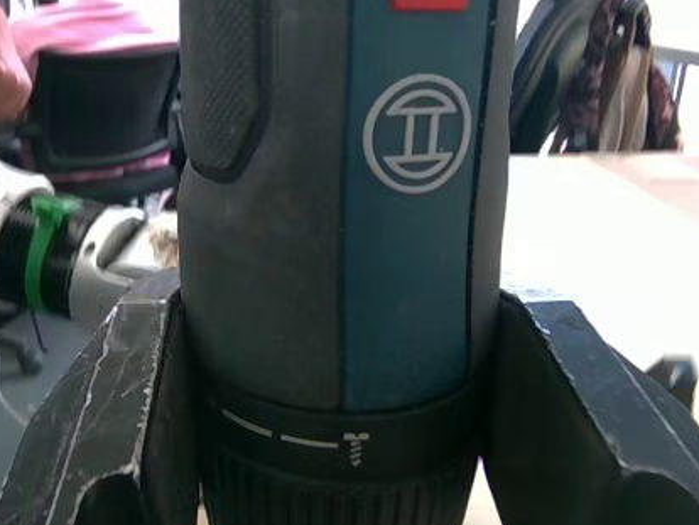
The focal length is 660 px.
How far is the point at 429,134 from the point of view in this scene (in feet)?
0.210

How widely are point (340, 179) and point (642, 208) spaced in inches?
23.14

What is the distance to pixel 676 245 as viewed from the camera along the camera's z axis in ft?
1.701

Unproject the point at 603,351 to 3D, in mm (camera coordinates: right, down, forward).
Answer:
(26, 9, 73)

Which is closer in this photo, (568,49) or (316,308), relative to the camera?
(316,308)

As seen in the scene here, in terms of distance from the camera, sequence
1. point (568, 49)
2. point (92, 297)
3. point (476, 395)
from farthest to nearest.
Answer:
point (568, 49)
point (92, 297)
point (476, 395)

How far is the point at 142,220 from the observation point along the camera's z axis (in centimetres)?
28.8

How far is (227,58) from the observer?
6.3cm

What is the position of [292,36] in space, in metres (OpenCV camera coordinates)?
(-0.005, -0.021, 0.060)

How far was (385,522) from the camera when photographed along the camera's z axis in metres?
0.080

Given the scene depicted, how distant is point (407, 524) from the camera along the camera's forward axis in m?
0.081

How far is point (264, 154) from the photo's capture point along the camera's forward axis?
2.51 inches

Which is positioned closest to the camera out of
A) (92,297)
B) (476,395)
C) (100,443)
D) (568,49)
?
(100,443)

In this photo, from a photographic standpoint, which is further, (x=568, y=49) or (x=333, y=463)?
(x=568, y=49)

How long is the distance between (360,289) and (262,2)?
1.16 inches

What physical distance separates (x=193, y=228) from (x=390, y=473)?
0.035 meters

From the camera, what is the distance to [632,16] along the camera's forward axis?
966 mm

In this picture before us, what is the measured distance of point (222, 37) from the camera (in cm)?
6.2

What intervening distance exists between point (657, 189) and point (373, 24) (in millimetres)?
650

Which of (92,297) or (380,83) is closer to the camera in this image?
(380,83)

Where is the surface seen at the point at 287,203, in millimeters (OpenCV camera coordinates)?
(-6, -6, 65)
